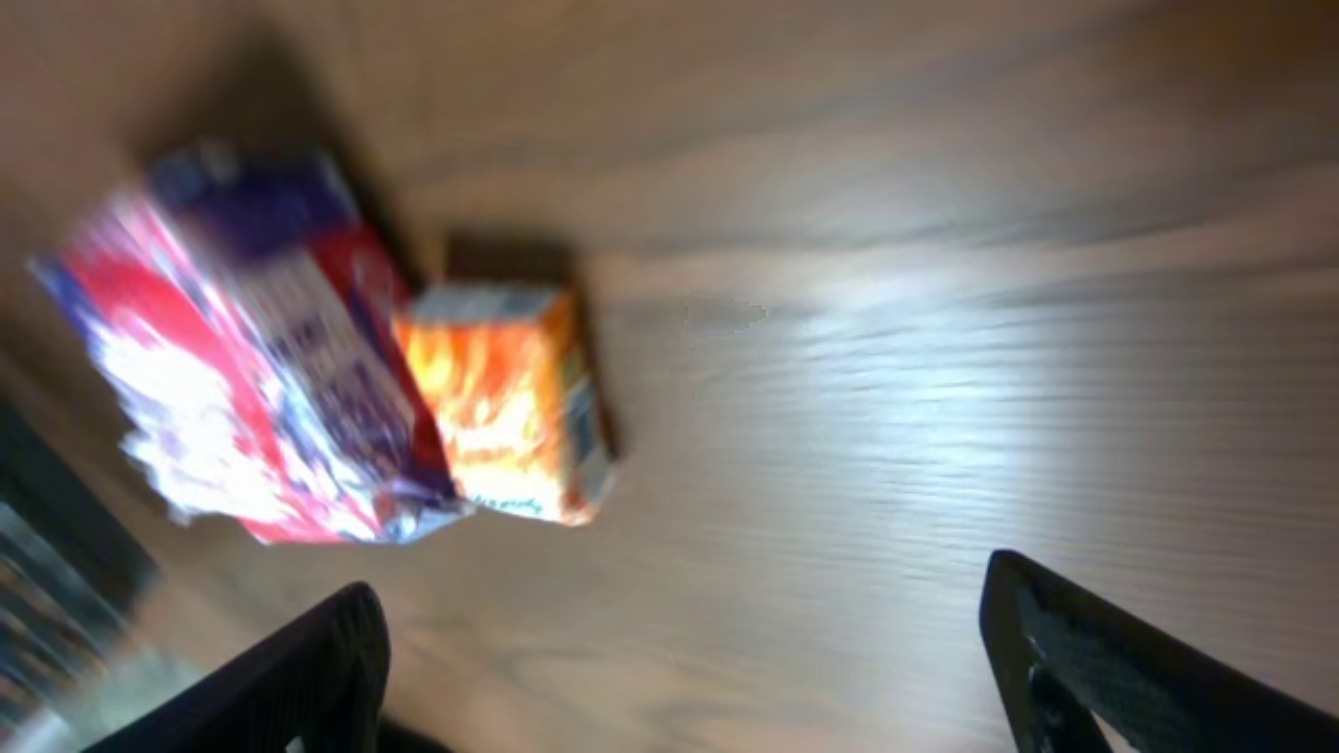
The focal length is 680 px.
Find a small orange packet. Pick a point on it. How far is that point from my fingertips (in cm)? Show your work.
Where the fingertips would meet: pixel (662, 623), depth ≈ 9.5 cm
Small orange packet: pixel (486, 335), depth ≈ 18.7 cm
Ahead = object depth − fingertip depth = 18.7 − 9.5 = 9.2 cm
Right of the fingertips ≈ -4.9 cm
Down from the fingertips ≈ -4.5 cm
Distance = √(ahead² + right² + down²) = √(9.2² + (-4.9)² + (-4.5)²) = 11.4 cm
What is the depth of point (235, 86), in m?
0.21
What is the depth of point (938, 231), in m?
0.14
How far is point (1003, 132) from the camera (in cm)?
12.4
